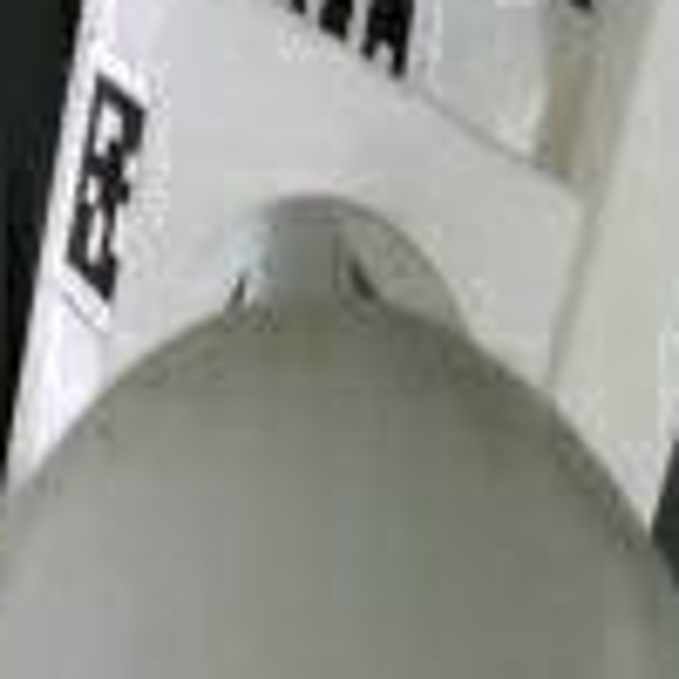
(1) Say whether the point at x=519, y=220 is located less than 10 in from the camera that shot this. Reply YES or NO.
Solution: YES
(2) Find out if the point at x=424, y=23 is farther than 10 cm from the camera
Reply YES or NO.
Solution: YES
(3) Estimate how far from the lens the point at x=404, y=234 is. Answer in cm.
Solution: 13.8 cm
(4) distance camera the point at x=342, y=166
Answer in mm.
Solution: 139 mm
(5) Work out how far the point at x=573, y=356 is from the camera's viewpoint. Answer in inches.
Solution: 7.1 in
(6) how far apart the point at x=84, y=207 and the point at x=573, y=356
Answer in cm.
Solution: 8.3 cm
